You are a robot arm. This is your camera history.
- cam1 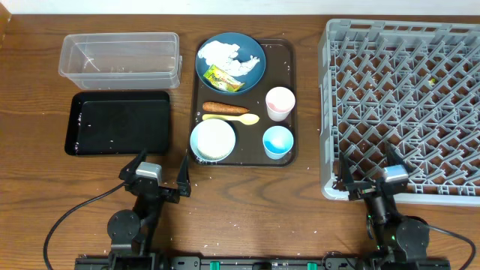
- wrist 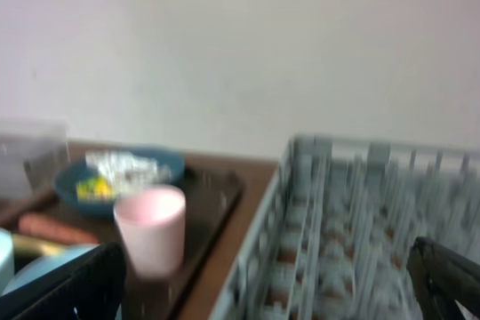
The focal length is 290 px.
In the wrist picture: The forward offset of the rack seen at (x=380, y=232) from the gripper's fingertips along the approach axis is 23.9 cm.
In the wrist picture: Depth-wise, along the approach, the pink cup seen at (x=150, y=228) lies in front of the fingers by 16.3 cm.
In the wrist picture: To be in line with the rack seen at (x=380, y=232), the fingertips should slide 15.9 cm to the right.
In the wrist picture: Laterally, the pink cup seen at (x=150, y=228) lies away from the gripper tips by 11.3 cm to the left.
